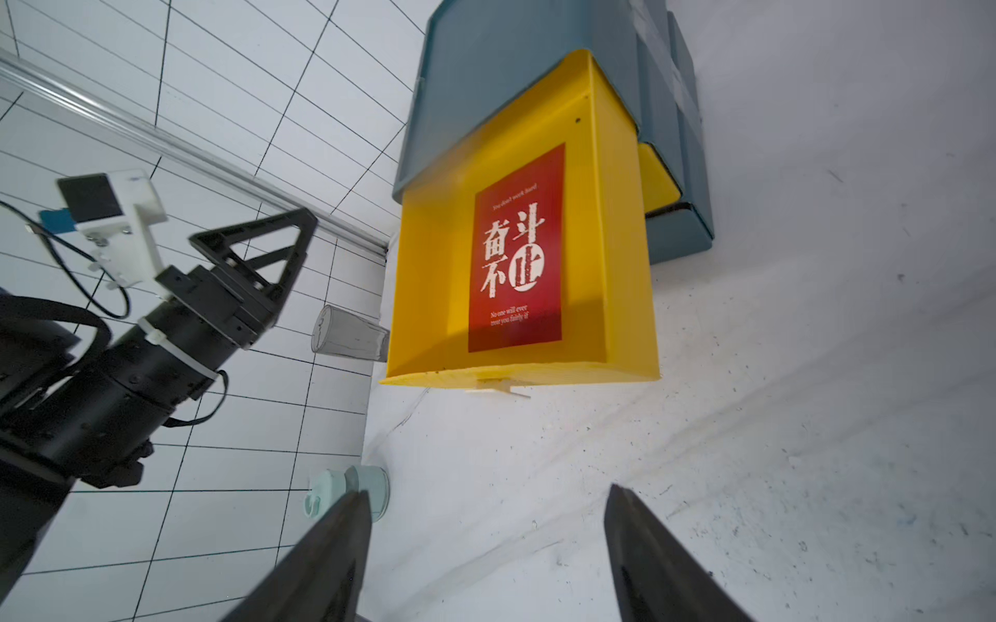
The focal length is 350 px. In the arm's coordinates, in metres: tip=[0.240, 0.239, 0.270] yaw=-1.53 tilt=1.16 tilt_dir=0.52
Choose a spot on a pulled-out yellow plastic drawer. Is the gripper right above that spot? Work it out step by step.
Pulled-out yellow plastic drawer: at (441, 292)
Where the gripper would land: (739, 512)
Error right in the picture ≈ -0.151 m
Error up in the picture ≈ 0.164 m
Picture right, in the arm's axes = (cos(yaw), sin(yaw)) = (cos(-1.53), sin(-1.53)) = (0.041, -0.999)
Picture up, in the arm's axes = (-sin(yaw), cos(yaw)) = (0.999, 0.041)
Move = error right × picture right + error up × picture up = -0.151 × (0.041, -0.999) + 0.164 × (0.999, 0.041) = (0.158, 0.158) m
New position = tip + move = (0.240, 0.239) + (0.158, 0.158) = (0.398, 0.397) m
Distance to move = √(0.158² + 0.158²) = 0.223 m
Lined up (within 0.02 m)? 0.223 ≥ 0.02, so no
